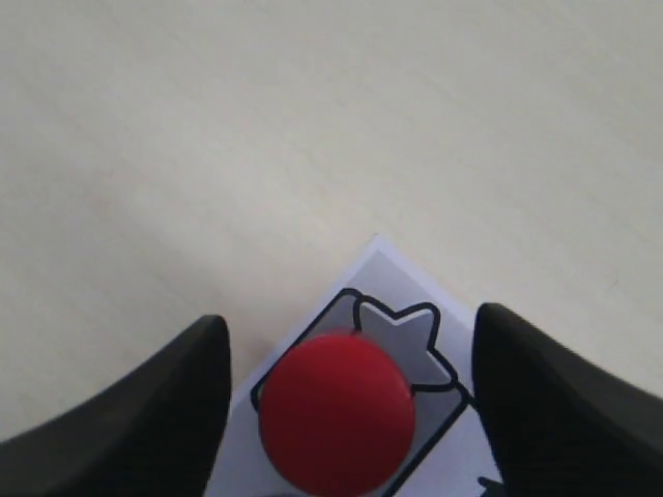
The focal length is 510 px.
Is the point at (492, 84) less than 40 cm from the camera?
Yes.
